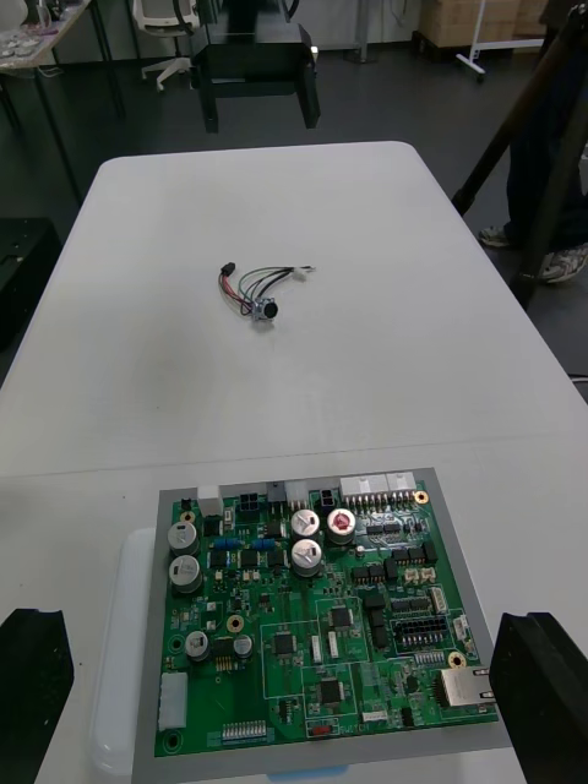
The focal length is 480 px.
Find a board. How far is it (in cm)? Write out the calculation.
Position in the image: (376, 630)
Edge pixels: (164, 626), (459, 594)
Span in pixels = √((459 − 164)² + (626 − 594)²) = 297 px
Real span ≈ 17.0 cm
Distance = focal length × real span / span in pixels = 480 × 17.0 / 297 = 27.5 cm
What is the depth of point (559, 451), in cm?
52.1
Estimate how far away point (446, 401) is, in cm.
57.5
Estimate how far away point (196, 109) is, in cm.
353.2
